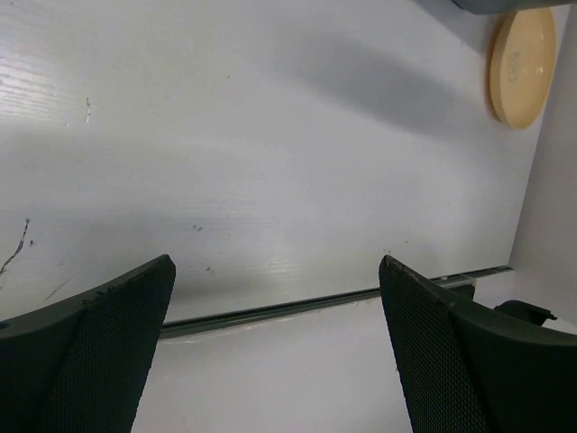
Checking the surface at (x=138, y=396) against the dark rail at pixel (x=297, y=305), the one with less depth is the surface at (x=138, y=396).
Checking the surface at (x=190, y=221) against the surface at (x=60, y=282), the one with less depth is the surface at (x=60, y=282).
Checking the surface at (x=229, y=34) against the surface at (x=407, y=175), the one with less depth is the surface at (x=229, y=34).
The surface at (x=164, y=407) sits 308 millimeters from the camera.
The surface at (x=285, y=37) sits 306 millimeters from the camera.
